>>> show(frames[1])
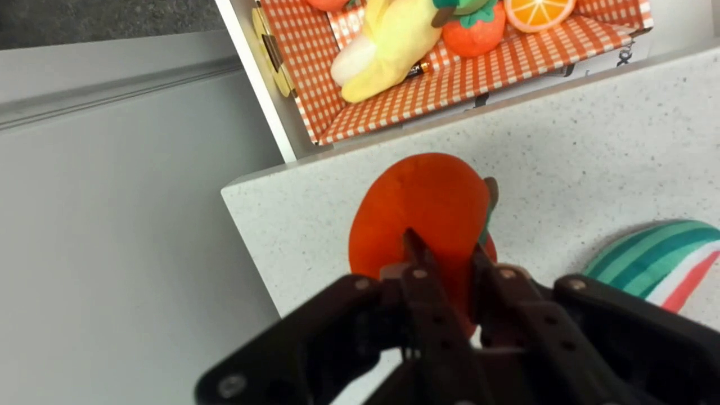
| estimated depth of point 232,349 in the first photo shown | 44.0cm |
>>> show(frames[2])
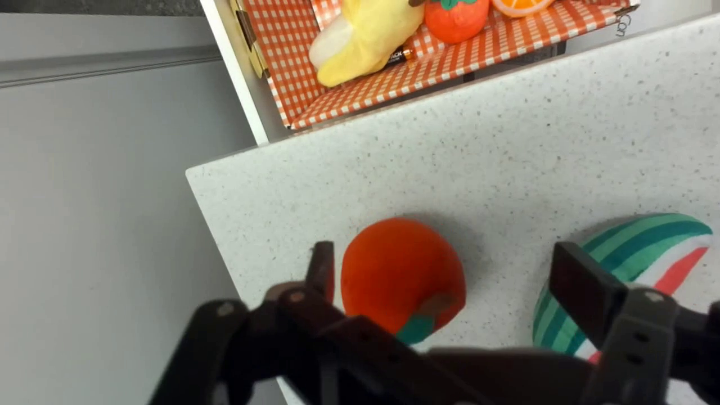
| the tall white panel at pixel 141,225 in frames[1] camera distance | 36.7cm |
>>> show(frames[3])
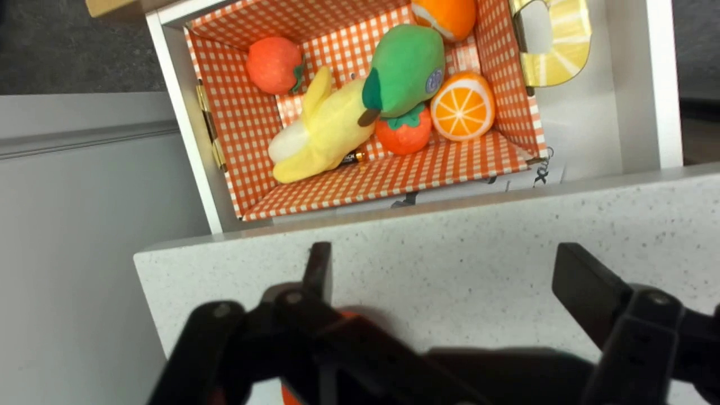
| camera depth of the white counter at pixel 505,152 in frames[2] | 25.5cm |
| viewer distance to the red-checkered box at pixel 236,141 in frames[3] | 39.4cm |
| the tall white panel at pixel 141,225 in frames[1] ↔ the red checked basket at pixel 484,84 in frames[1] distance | 31.5cm |
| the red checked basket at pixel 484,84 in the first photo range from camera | 32.2cm |
